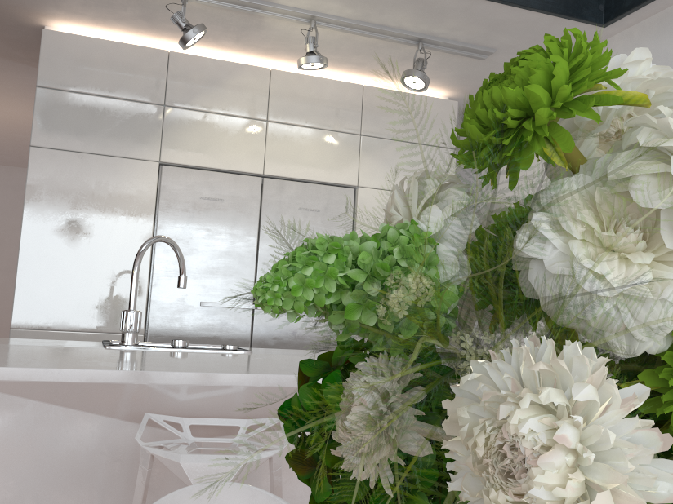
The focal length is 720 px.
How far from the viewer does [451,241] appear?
0.96 ft

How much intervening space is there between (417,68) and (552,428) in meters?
3.58

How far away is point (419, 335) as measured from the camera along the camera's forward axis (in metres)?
0.29

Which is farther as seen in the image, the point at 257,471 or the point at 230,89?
the point at 230,89

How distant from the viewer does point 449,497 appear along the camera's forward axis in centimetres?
29

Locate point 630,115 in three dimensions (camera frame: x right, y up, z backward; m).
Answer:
(0.15, 0.07, -0.35)

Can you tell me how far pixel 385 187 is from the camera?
4297 millimetres

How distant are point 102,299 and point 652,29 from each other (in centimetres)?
297

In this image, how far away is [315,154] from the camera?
4.17m

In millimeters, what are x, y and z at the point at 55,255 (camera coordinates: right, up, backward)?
(-1409, -18, -3689)

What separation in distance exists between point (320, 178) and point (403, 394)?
12.8 ft

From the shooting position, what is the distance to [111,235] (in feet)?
12.4

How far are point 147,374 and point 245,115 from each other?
2375mm

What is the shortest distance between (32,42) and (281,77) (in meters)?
1.42

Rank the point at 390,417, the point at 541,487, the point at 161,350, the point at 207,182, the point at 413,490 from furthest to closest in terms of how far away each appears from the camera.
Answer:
the point at 207,182 > the point at 161,350 > the point at 413,490 > the point at 390,417 > the point at 541,487

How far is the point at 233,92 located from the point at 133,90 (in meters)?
0.54

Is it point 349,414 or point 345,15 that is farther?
point 345,15

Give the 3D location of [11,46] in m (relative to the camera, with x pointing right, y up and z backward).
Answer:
(-1.88, 1.19, -4.23)

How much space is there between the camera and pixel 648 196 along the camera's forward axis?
28 cm

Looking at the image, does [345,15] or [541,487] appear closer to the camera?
[541,487]

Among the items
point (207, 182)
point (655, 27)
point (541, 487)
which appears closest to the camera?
point (541, 487)

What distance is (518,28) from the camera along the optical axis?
3513mm

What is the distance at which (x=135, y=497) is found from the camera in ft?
5.80
